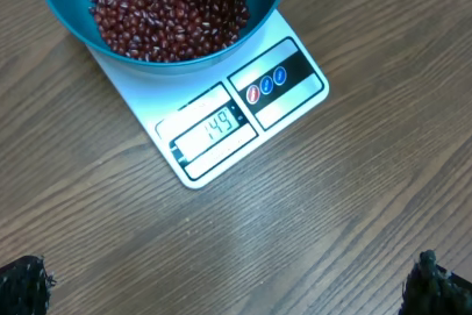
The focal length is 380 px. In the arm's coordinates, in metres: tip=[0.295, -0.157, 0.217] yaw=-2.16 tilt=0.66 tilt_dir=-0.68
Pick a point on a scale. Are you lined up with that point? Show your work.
Scale: pixel (231, 126)
Going straight down, the gripper lands at: (211, 238)
Error right in the picture ≈ 0.015 m
Error up in the picture ≈ 0.092 m
Picture right, in the arm's axes = (cos(yaw), sin(yaw)) = (cos(-2.16), sin(-2.16)) = (-0.556, -0.831)
Picture up, in the arm's axes = (-sin(yaw), cos(yaw)) = (0.831, -0.556)
Move = error right * picture right + error up * picture up = 0.015 * (-0.556, -0.831) + 0.092 * (0.831, -0.556) = (0.068, -0.064) m
New position = tip + move = (0.295, -0.157) + (0.068, -0.064) = (0.363, -0.221) m
Distance to move = sqrt(0.068^2 + (-0.064)^2) = 0.093 m
Lined up (within 0.02 m)? 0.093 >= 0.02, so no
